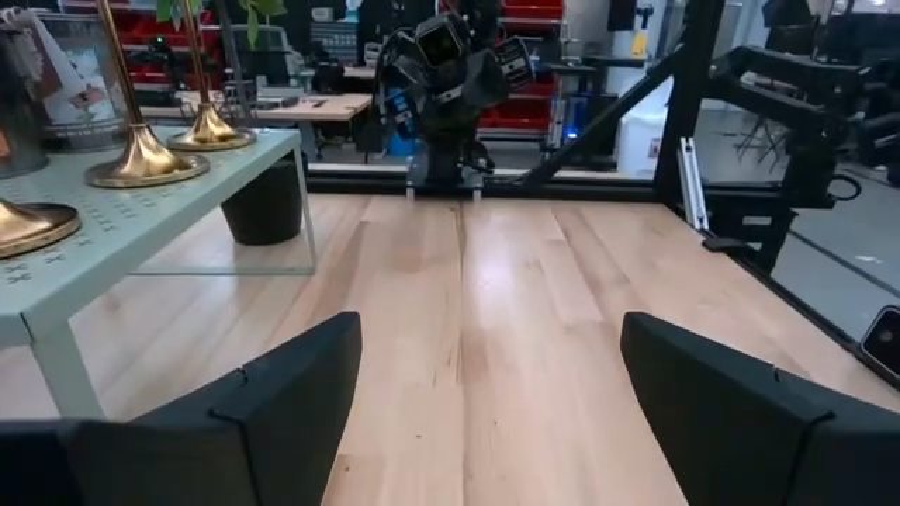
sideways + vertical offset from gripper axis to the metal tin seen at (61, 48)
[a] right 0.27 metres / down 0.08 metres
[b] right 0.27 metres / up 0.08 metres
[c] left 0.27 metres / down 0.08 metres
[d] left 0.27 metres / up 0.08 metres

d

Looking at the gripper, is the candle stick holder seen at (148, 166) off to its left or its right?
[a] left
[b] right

a

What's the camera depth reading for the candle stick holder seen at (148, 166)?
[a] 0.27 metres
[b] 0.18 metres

a

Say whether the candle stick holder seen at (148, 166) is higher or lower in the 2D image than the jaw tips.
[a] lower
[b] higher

b

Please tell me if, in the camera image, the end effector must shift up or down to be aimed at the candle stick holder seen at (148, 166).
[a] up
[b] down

a

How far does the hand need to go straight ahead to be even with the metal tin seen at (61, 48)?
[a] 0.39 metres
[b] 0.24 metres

b

